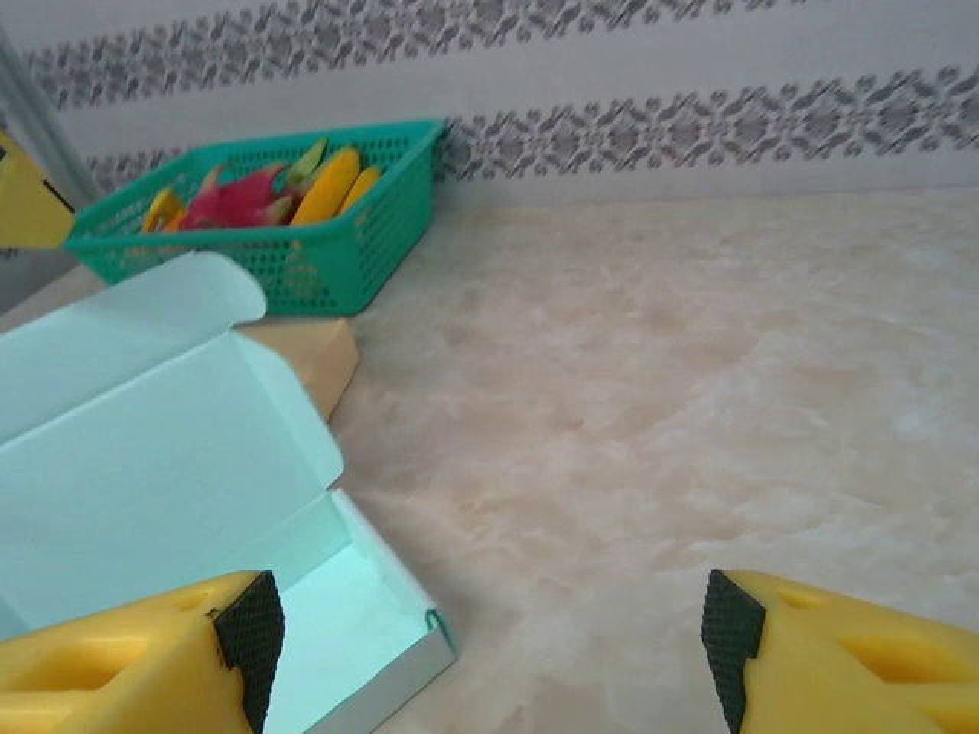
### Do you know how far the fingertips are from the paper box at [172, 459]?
About 24.1cm.

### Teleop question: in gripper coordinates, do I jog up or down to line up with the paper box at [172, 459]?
Down.

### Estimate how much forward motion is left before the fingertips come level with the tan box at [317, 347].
About 34.1cm.

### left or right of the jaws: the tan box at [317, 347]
Left.

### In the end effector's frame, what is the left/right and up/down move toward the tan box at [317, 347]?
Left: 12.7cm, down: 10.4cm.

